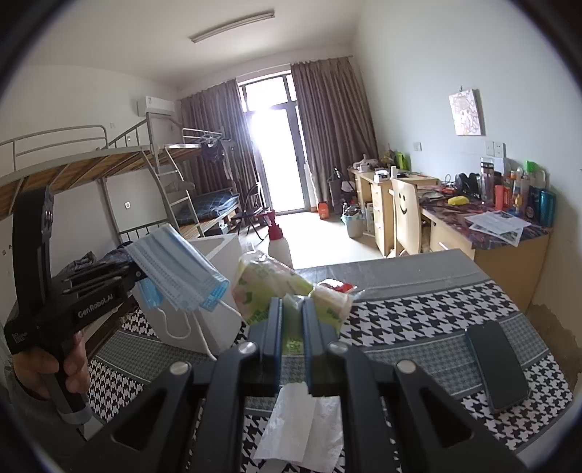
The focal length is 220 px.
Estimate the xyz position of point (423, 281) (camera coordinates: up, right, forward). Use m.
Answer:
(-0.074, 0.291, 0.429)

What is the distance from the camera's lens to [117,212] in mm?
2151

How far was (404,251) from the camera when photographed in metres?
1.359

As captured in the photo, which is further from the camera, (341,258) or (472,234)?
(341,258)

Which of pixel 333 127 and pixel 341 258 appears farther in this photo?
pixel 333 127

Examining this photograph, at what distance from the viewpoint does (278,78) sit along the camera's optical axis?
3167mm

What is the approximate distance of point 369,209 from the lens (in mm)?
2464

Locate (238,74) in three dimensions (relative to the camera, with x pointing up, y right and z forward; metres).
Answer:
(3.108, -0.946, 3.025)

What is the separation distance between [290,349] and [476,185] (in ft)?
4.324

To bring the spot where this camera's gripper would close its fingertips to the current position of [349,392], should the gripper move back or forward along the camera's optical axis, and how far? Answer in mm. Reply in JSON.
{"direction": "back", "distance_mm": 75}

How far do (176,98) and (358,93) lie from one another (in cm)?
340.3

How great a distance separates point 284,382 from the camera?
0.281m

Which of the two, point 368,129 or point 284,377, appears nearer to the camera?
point 284,377

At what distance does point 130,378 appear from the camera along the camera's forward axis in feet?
0.951

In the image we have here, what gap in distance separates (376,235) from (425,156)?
37.18 inches

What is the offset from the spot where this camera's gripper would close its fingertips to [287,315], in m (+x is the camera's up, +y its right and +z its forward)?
(-0.001, -0.004, -0.008)

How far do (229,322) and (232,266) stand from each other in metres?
0.103

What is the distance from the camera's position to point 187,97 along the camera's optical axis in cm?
324.0

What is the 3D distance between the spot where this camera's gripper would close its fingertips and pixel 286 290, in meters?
0.013

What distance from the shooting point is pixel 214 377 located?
2.42 inches

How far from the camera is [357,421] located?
0.043 meters

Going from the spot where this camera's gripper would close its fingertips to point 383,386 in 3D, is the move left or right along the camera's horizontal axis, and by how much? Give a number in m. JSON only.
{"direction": "right", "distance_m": 0.030}

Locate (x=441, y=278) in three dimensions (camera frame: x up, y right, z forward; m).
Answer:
(-0.069, 0.339, 0.418)

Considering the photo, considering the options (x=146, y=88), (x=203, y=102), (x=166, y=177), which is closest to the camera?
(x=166, y=177)

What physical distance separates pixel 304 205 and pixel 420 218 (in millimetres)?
3214

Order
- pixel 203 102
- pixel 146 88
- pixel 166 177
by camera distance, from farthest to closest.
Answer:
1. pixel 203 102
2. pixel 146 88
3. pixel 166 177

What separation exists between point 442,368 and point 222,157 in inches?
139.24
